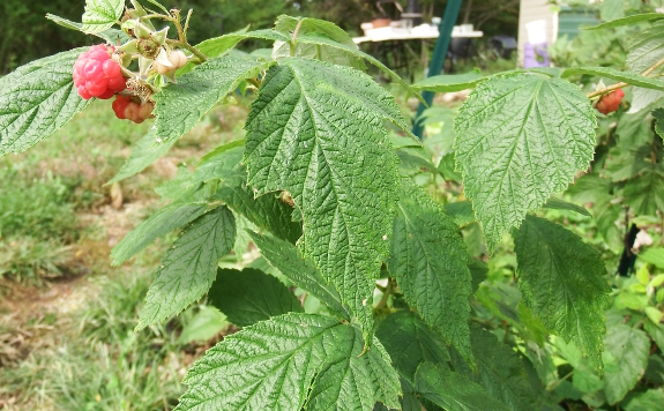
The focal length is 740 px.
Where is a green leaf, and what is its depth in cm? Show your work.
Pixel: (330, 166)
Edge pixels: (298, 60), (370, 326)
Span in pixels = √((370 − 298)² + (326 − 60)²) = 276 px
Actual span ≈ 9.1 cm
Distance = focal length × actual span ÷ span in pixels = 740 × 9.1 ÷ 276 = 24.4 cm
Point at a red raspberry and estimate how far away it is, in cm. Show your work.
Pixel: (98, 74)
Edge pixels: (88, 50), (107, 98)
Span in pixels = √((107 − 88)² + (98 − 50)²) = 52 px
Actual span ≈ 1.8 cm
Distance = focal length × actual span ÷ span in pixels = 740 × 1.8 ÷ 52 = 25.6 cm
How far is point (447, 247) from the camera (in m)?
0.325
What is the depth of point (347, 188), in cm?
24.1
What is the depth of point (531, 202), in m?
0.284
